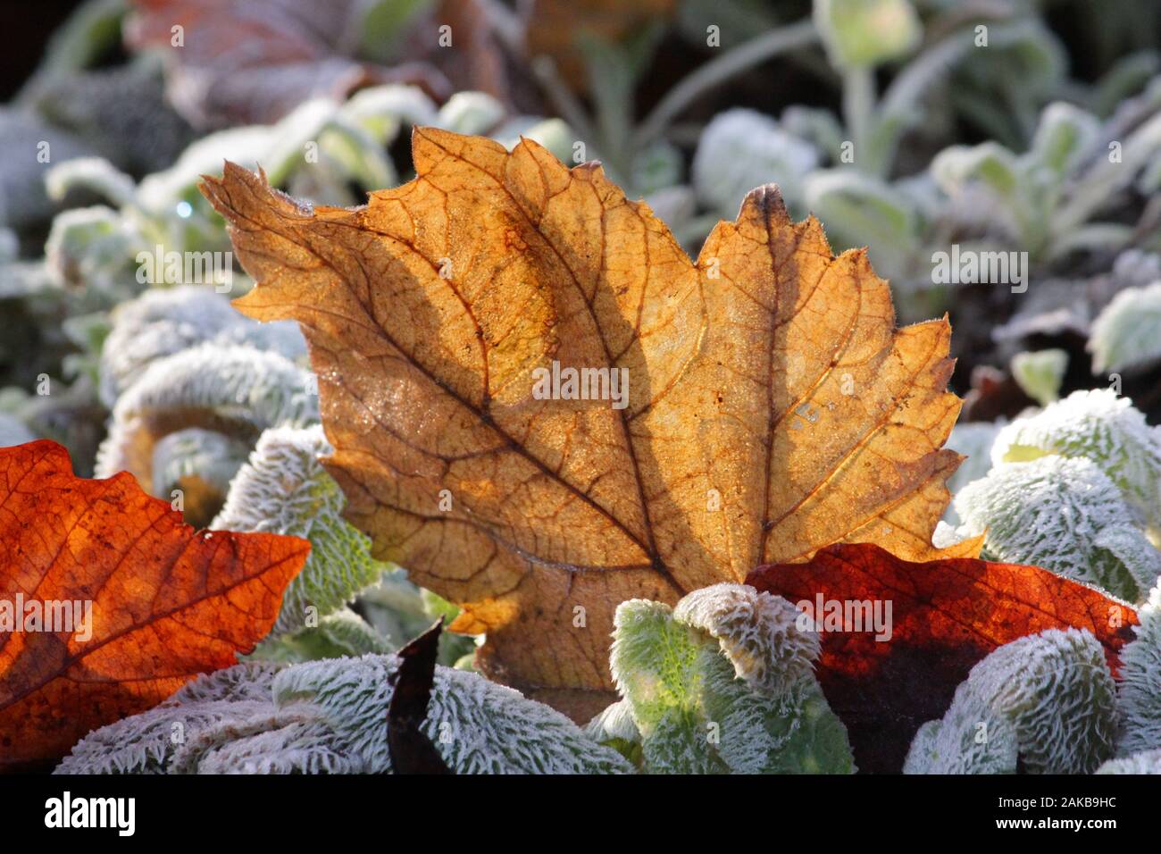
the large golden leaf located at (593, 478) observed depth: 24.4 cm
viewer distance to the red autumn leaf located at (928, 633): 23.2 cm
